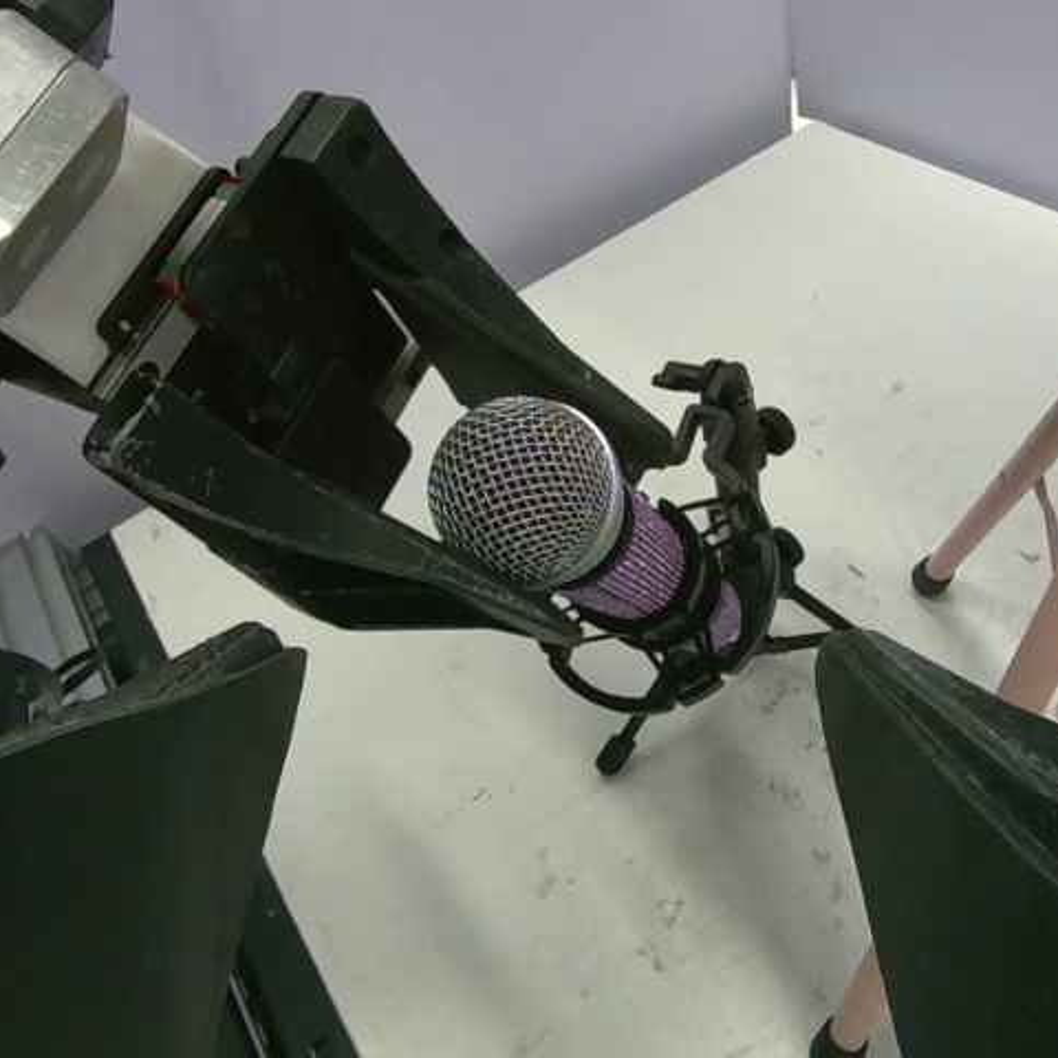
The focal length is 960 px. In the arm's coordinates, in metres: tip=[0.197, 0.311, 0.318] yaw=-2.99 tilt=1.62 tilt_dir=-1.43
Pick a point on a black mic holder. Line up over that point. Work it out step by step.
Black mic holder: at (746, 430)
Where the gripper would land: below the picture
Error right in the picture: about 0.045 m
Error up in the picture: about 0.203 m
Picture right, in the arm's axes = (cos(yaw), sin(yaw)) = (cos(-2.99), sin(-2.99)) = (-0.989, -0.151)
Picture up, in the arm's axes = (-sin(yaw), cos(yaw)) = (0.151, -0.989)
Move = error right * picture right + error up * picture up = 0.045 * (-0.989, -0.151) + 0.203 * (0.151, -0.989) = (-0.014, -0.208) m
New position = tip + move = (0.197, 0.311) + (-0.014, -0.208) = (0.183, 0.103) m
Length of the move = sqrt((-0.014)^2 + (-0.208)^2) = 0.208 m
Lined up to begin with (within 0.02 m)? 0.208 >= 0.02, so no
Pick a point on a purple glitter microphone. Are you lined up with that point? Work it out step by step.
Purple glitter microphone: at (536, 508)
Where the gripper would land: below the picture
Error right in the picture: about -0.015 m
Error up in the picture: about 0.078 m
Picture right, in the arm's axes = (cos(yaw), sin(yaw)) = (cos(-2.99), sin(-2.99)) = (-0.989, -0.151)
Picture up, in the arm's axes = (-sin(yaw), cos(yaw)) = (0.151, -0.989)
Move = error right * picture right + error up * picture up = -0.015 * (-0.989, -0.151) + 0.078 * (0.151, -0.989) = (0.027, -0.075) m
New position = tip + move = (0.197, 0.311) + (0.027, -0.075) = (0.224, 0.236) m
Length of the move = sqrt(0.027^2 + (-0.075)^2) = 0.080 m
Lined up (within 0.02 m)? 0.080 >= 0.02, so no
